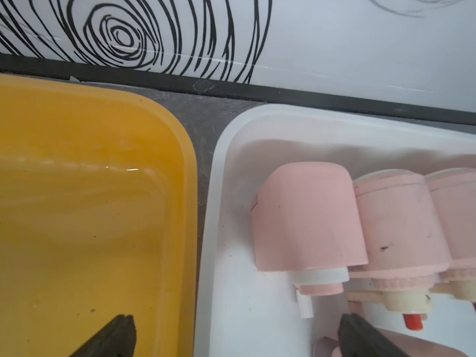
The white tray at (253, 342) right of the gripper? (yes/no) yes
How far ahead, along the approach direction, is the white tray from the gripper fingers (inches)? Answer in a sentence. The fingertips would draw even with the white tray after a forward move of 1.8 inches.
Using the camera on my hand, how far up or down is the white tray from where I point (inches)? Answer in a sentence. In the eye-in-hand camera, the up/down gap between the gripper's aim and the white tray is 3.4 inches down.
